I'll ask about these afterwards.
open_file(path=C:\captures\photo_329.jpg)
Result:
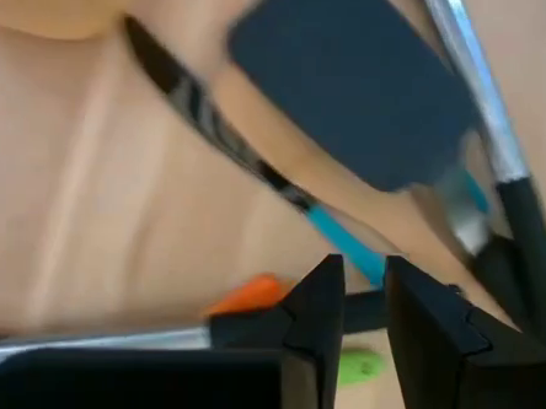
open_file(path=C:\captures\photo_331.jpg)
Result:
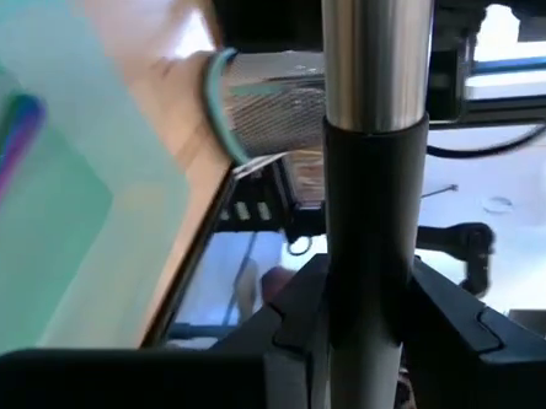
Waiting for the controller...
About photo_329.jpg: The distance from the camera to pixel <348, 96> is 18.1 cm.
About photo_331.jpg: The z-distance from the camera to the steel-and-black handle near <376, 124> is 6.4 cm.
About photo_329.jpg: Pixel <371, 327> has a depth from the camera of 19.3 cm.
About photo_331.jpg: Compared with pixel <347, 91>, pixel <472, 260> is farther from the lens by 59.6 cm.
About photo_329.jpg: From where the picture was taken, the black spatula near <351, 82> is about 18.2 cm away.
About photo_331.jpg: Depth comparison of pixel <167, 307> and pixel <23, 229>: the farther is pixel <167, 307>.
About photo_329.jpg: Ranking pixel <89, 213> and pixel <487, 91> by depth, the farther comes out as pixel <89, 213>.
